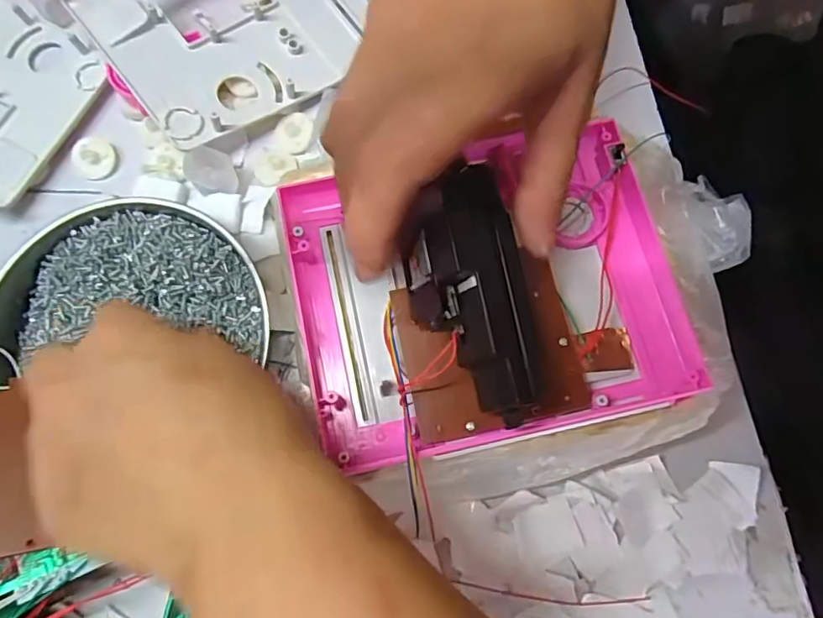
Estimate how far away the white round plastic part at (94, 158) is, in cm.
29.3
